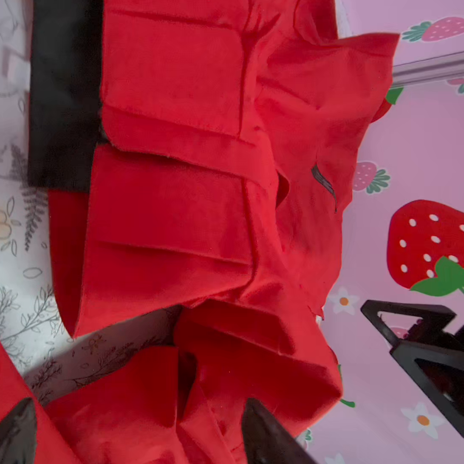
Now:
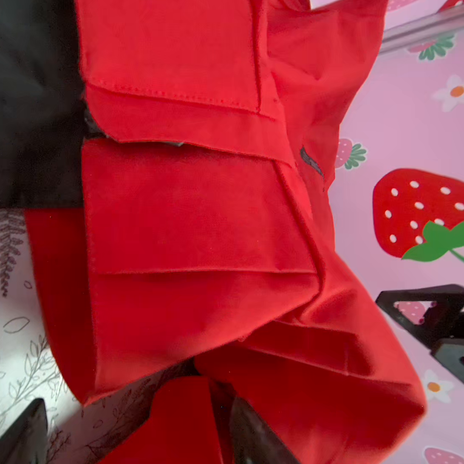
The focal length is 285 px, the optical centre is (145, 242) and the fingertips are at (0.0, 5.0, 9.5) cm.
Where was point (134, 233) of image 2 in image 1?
[121, 219]
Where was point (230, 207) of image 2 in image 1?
[197, 207]
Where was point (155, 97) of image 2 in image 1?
[153, 119]
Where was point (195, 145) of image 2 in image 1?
[178, 158]
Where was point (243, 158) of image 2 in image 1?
[216, 172]
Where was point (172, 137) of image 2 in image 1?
[161, 150]
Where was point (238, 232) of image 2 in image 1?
[198, 226]
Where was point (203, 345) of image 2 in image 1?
[159, 306]
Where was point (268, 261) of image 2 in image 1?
[215, 250]
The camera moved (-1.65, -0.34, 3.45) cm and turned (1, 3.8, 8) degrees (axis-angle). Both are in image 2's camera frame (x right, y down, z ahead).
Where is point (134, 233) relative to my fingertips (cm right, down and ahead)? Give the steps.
In image 1: (121, 219)
Lens distortion: small
With the camera's turn undone = (121, 219) rotated by (-1, -3.8, -8) degrees = (99, 229)
Parallax in x = 99 - 134 = -35 px
Pixels from centre = 99 - 145 = -46 px
Depth = (focal length × move right - pixels from centre × move ahead) / parallax = (285 × (-1.65) - (-46) × 3.45) / (-35) = (-470.25 - (-158.7)) / (-35) = -311.55 / (-35) = 8.9 cm
Right of the camera = (x - centre x) × depth / focal length = (134 - 145) × 8.9 / 285 = -0.3 cm
Down from the camera = (y - centre y) × depth / focal length = (233 - 242) × 8.9 / 285 = -0.3 cm
From the fingertips = (right, down, depth) - fingertips = (-0.3, -0.3, 8.9) - (0.0, 5.0, 9.5) = (-0.3, -5.3, -0.6) cm
Between the fingers? no
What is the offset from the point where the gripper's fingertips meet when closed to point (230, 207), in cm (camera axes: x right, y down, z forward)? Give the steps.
In image 1: (197, 207)
Lens distortion: small
With the camera's turn undone = (197, 207) rotated by (-1, -3.8, -8) degrees = (173, 207)
Parallax in x = 173 - 230 = -57 px
Pixels from centre = 173 - 145 = 28 px
Depth = (focal length × move right - pixels from centre × move ahead) / parallax = (285 × (-1.65) - 28 × 3.45) / (-57) = (-470.25 - 96.6) / (-57) = -566.85 / (-57) = 9.9 cm
Right of the camera = (x - centre x) × depth / focal length = (230 - 145) × 9.9 / 285 = 3.0 cm
Down from the camera = (y - centre y) × depth / focal length = (207 - 242) × 9.9 / 285 = -1.2 cm
From the fingertips = (right, down, depth) - fingertips = (3.0, -1.2, 9.9) - (0.0, 5.0, 9.5) = (3.0, -6.2, 0.4) cm
Between the fingers? no
